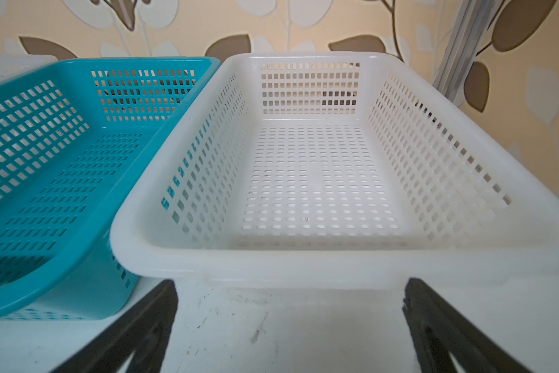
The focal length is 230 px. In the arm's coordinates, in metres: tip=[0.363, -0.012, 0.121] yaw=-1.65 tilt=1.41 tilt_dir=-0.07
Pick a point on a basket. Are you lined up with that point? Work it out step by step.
Basket: pixel (320, 176)
Spot straight below the gripper: below the picture
Offset right in the picture ≈ 0.040 m
Offset up in the picture ≈ 0.195 m
Picture right, in the arm's axes = (cos(yaw), sin(yaw)) = (cos(-1.65), sin(-1.65)) = (-0.079, -0.997)
Picture up, in the arm's axes = (-sin(yaw), cos(yaw)) = (0.997, -0.079)
Move = offset right × picture right + offset up × picture up = 0.040 × (-0.079, -0.997) + 0.195 × (0.997, -0.079) = (0.191, -0.055) m
New position = tip + move = (0.363, -0.012) + (0.191, -0.055) = (0.554, -0.067) m
Distance to move = √(0.191² + (-0.055)²) = 0.199 m
Lined up (within 0.02 m)? 0.199 ≥ 0.02, so no
